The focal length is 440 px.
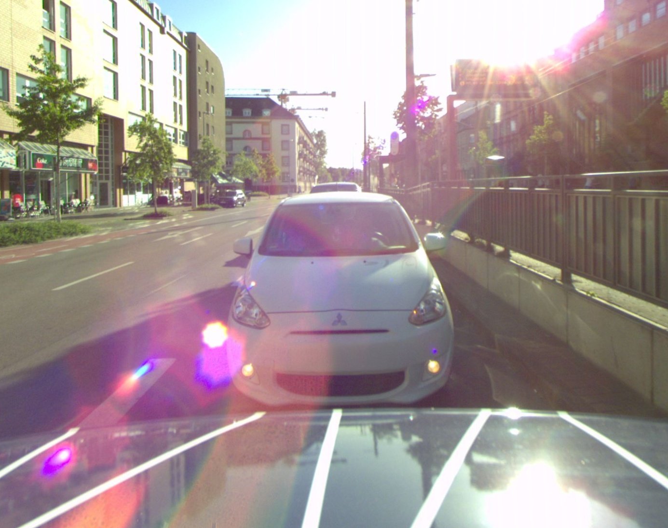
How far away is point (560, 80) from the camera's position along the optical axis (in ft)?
164

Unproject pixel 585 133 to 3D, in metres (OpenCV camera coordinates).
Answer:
(29.72, -15.37, 49.62)

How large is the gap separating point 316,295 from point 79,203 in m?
32.0

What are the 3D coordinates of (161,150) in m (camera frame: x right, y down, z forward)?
(-10.77, -7.13, 26.63)

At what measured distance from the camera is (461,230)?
7.28 m

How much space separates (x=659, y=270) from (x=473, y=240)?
367cm

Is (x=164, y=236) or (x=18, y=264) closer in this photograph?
(x=18, y=264)

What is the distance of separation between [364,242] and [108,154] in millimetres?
36731

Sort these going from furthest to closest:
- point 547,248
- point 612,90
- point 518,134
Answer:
point 518,134 → point 612,90 → point 547,248

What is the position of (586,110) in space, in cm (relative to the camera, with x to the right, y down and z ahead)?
(2661, -1619, 4389)

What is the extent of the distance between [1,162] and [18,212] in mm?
4127

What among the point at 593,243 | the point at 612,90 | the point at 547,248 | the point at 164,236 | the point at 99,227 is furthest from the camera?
the point at 612,90

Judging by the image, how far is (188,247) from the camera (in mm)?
13077

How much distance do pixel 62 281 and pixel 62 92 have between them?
12326 mm

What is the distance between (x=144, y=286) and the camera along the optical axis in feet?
26.5

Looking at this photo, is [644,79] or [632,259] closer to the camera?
[632,259]

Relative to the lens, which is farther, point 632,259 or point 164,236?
point 164,236

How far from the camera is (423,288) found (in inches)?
132

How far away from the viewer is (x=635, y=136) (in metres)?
43.6

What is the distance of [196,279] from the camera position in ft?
27.7

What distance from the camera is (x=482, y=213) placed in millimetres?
6114

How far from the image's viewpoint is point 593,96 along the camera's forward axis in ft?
152

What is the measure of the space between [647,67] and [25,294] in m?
48.8
